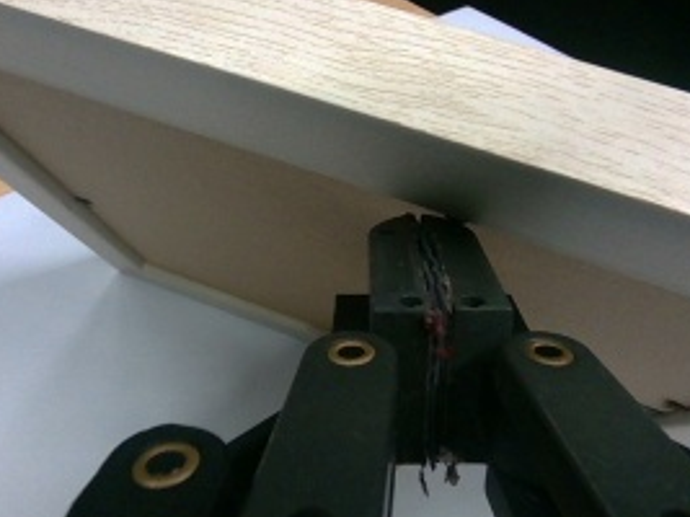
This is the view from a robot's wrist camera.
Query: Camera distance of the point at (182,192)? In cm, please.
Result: 18.1 centimeters.
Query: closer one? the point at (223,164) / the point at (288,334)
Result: The point at (223,164).
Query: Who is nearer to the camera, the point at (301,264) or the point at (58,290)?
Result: The point at (301,264).
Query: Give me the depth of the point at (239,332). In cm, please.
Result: 26.7 centimeters.
